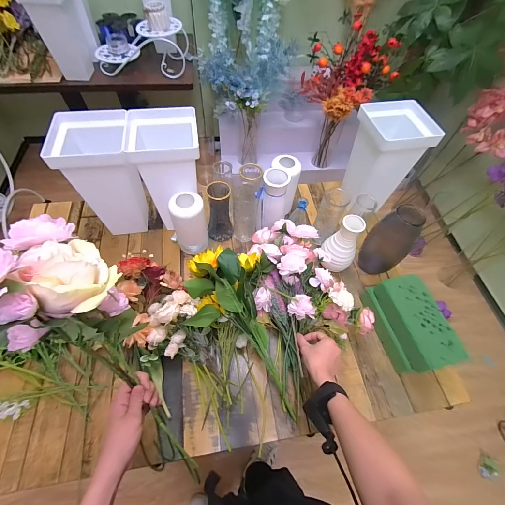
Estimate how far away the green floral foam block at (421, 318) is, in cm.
71.5
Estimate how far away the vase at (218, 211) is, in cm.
83.7
